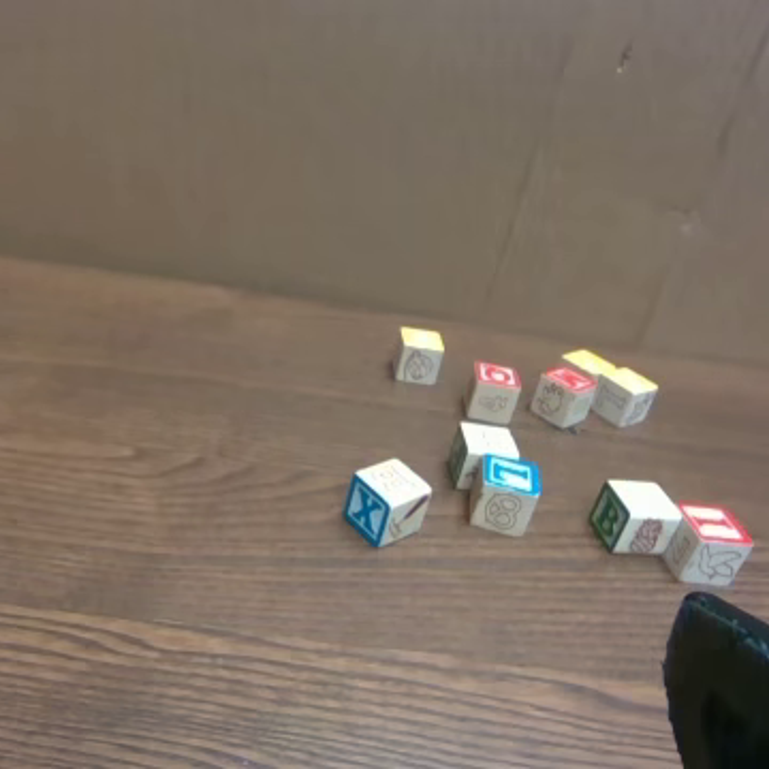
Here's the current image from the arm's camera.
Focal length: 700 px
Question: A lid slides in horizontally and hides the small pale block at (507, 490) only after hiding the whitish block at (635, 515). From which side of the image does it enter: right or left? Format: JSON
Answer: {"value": "right"}

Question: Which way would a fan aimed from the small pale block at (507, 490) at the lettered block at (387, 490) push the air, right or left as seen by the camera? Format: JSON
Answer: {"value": "left"}

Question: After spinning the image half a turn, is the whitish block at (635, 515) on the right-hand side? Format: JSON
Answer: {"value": "no"}

